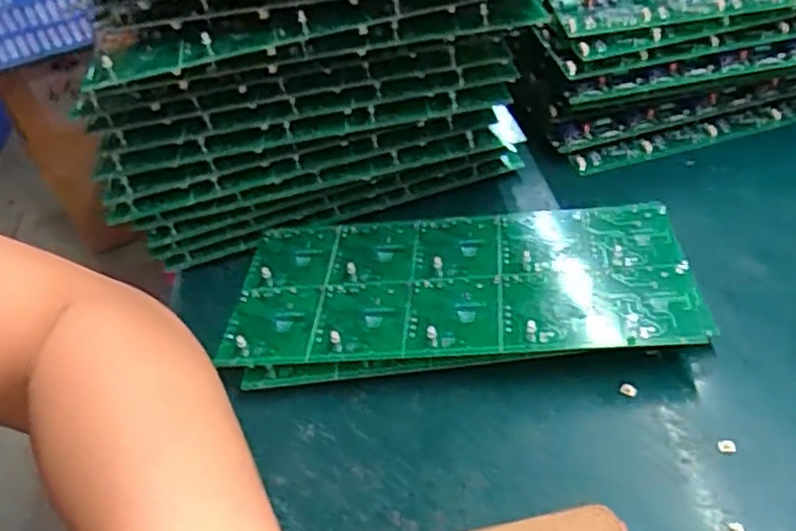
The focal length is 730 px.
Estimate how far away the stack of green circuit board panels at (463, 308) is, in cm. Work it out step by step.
Edge pixels: (214, 357), (708, 307)
Real size ≈ 25.4 cm
Apparent size = sqrt((708 - 214)^2 + (357 - 307)^2) = 497 px
Depth = focal length * real size / apparent size = 730 * 25.4 / 497 = 37.3 cm
